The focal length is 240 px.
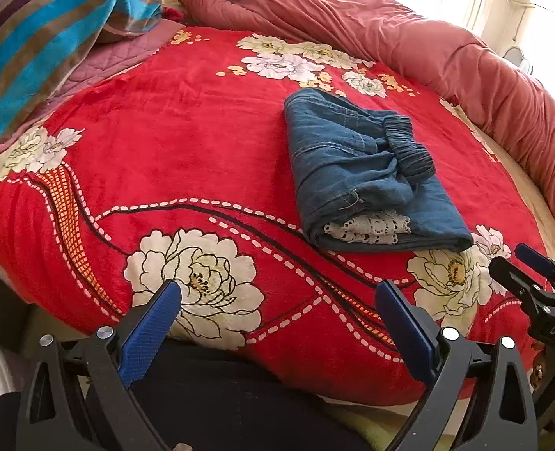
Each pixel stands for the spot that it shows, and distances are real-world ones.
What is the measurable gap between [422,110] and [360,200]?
1.497ft

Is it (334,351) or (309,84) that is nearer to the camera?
(334,351)

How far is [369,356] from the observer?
14.4 centimetres

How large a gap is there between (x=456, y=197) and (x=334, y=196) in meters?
0.231

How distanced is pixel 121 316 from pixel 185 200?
4.05 inches

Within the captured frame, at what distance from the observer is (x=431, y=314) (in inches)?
6.26

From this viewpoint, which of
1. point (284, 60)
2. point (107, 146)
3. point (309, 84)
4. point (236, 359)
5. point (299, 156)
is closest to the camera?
point (236, 359)

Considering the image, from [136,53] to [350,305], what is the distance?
2.131 ft

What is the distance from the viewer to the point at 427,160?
0.175 metres

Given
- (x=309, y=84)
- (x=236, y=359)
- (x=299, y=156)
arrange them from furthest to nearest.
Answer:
(x=309, y=84) > (x=299, y=156) > (x=236, y=359)

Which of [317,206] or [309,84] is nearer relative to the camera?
[317,206]

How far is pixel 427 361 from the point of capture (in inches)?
2.30

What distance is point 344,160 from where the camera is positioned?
0.161m

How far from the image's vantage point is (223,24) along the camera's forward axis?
527mm

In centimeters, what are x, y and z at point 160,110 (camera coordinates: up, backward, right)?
(14.7, -25.8, -15.1)

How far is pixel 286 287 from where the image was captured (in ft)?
0.512

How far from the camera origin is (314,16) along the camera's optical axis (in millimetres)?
474

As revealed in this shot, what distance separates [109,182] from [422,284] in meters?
0.284

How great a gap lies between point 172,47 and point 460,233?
2.164 feet

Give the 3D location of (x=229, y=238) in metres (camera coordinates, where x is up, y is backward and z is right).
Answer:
(-0.010, -0.167, -0.034)

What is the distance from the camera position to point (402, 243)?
177mm

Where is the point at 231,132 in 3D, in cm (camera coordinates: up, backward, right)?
(10.1, -24.4, -5.0)
